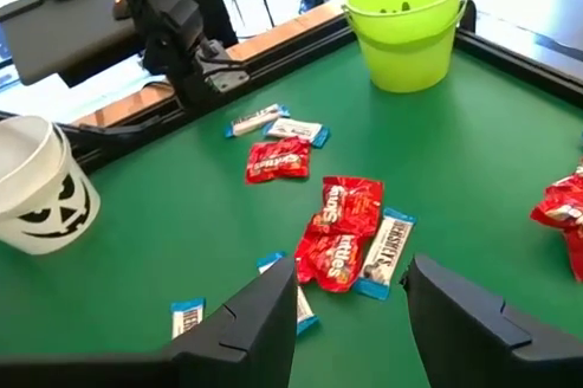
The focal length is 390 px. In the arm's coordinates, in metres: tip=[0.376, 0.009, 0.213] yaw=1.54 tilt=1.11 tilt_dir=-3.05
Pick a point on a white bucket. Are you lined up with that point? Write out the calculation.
White bucket: pixel (6, 181)
Where the gripper would land if lowered vertically: below the image
Offset right in the image ≈ -0.364 m
Offset up in the image ≈ 0.217 m
Image right, in the arm's axes = (cos(yaw), sin(yaw)) = (cos(1.54), sin(1.54)) = (0.031, 1.000)
Image up, in the arm's axes = (-sin(yaw), cos(yaw)) = (-1.000, 0.031)
Move = offset right × image right + offset up × image up = -0.364 × (0.031, 1.000) + 0.217 × (-1.000, 0.031) = (-0.228, -0.357) m
New position = tip + move = (0.376, 0.009) + (-0.228, -0.357) = (0.148, -0.348) m
Length of the move = √((-0.228)² + (-0.357)²) = 0.424 m
Lined up (within 0.02 m)? 0.424 ≥ 0.02, so no
